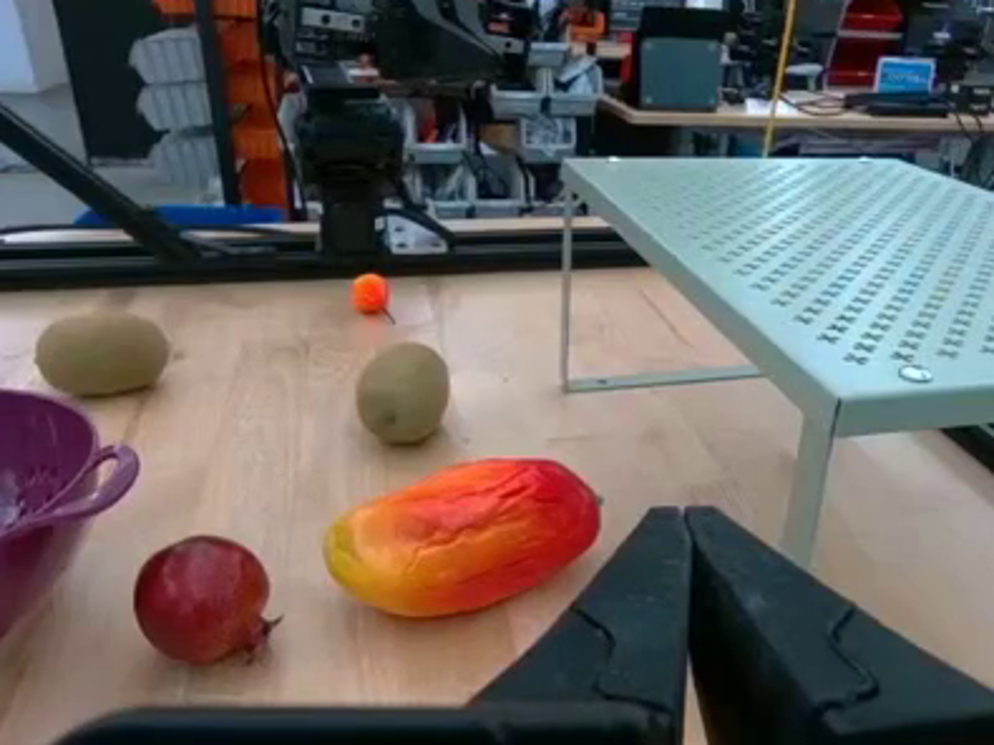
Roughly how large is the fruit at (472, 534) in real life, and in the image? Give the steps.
True size ≈ 11.2 cm
Endpoints: (348, 588), (586, 487)
Size in the image = √((586 − 348)² + (588 − 487)²) = 259 px
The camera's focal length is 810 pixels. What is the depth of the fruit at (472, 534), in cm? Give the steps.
Distance from the camera = focal length × true size / size in the image = 810 × 11.2 / 259 = 35.0 cm
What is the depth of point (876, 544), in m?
0.42
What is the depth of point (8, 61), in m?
4.12
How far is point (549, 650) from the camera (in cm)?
6.5
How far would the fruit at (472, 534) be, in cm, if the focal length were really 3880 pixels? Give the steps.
Distance from the camera = focal length × true size / size in the image = 3880 × 11.2 / 259 = 167.8 cm
